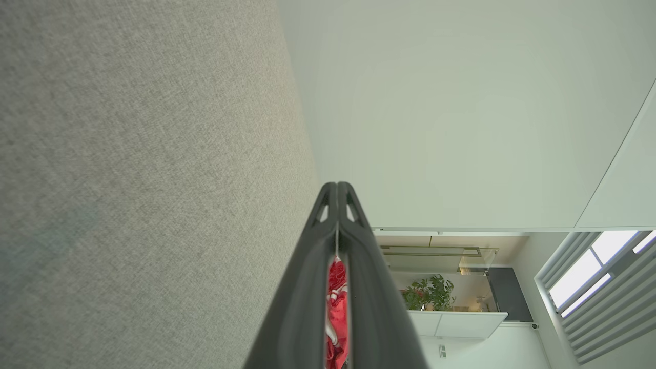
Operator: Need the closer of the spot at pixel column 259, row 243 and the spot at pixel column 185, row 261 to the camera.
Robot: the spot at pixel column 185, row 261
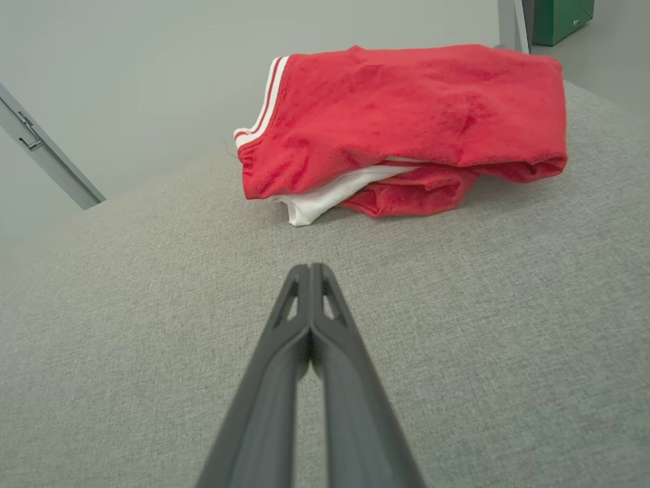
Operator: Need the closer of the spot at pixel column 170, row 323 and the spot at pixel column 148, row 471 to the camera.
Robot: the spot at pixel column 148, row 471
